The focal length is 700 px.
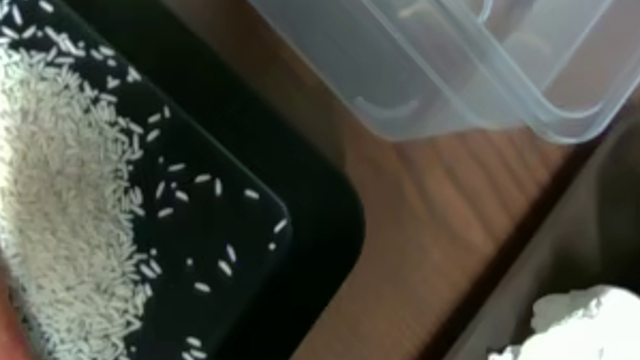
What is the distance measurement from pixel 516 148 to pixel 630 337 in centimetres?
9.8

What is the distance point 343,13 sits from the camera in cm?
25.5

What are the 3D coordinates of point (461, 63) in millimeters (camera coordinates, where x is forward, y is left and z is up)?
(235, -43, 37)

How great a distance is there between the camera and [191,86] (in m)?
0.260

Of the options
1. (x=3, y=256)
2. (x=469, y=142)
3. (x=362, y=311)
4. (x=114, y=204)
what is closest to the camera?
(x=3, y=256)

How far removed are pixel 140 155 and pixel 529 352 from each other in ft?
0.621

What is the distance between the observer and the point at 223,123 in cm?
26.7

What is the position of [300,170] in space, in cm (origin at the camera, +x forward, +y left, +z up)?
(26.7, 0.8, 0.3)

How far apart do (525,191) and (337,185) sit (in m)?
0.129

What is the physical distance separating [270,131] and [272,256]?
0.054m

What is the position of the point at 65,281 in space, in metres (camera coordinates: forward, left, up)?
(0.240, 0.092, -0.037)

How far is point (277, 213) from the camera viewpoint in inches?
11.27

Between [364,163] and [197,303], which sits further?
[364,163]

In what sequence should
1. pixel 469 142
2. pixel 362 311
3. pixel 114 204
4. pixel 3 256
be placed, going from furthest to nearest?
pixel 469 142 > pixel 362 311 > pixel 114 204 > pixel 3 256

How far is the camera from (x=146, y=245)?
257 millimetres

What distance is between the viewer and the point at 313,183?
0.268 m

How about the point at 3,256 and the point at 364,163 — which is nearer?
the point at 3,256

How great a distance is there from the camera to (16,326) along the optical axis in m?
0.217

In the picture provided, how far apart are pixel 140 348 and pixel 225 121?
0.302 feet

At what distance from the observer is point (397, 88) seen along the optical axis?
27.2cm

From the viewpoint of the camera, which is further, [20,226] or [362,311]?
[362,311]

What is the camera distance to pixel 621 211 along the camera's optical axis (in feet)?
1.232

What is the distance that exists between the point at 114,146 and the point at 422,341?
0.161 meters
